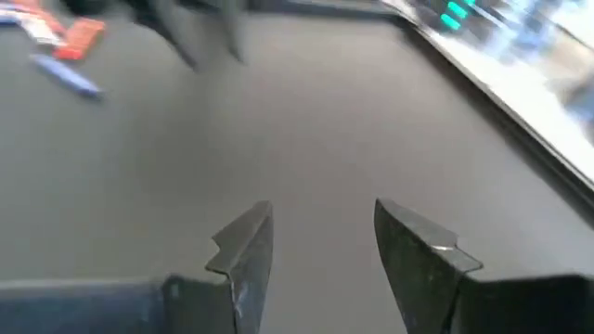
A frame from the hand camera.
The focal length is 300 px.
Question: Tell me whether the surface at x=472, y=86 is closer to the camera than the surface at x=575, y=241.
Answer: nope

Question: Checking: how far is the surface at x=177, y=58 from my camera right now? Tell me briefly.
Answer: 37.3 cm from the camera.

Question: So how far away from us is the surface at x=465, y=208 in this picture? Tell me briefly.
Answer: About 30.4 cm.

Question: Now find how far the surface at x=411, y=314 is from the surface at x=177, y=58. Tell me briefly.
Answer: Roughly 38.3 cm.

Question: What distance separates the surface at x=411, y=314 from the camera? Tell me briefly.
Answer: Looks like 8.0 cm.

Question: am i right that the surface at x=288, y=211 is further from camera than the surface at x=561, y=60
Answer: nope

